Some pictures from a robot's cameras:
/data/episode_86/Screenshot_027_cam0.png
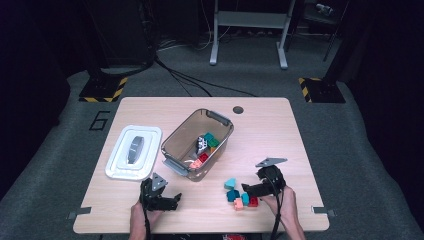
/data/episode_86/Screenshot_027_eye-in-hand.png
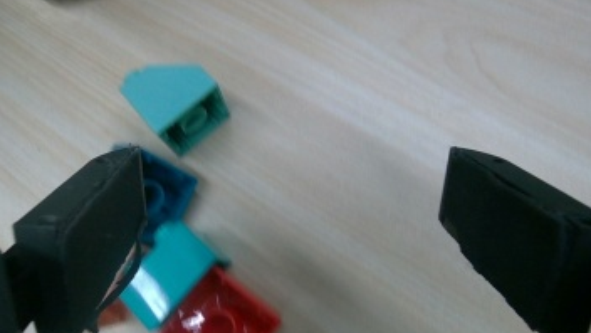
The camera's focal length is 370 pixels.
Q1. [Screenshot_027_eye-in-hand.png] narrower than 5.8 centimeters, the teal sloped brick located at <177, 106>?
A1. Yes

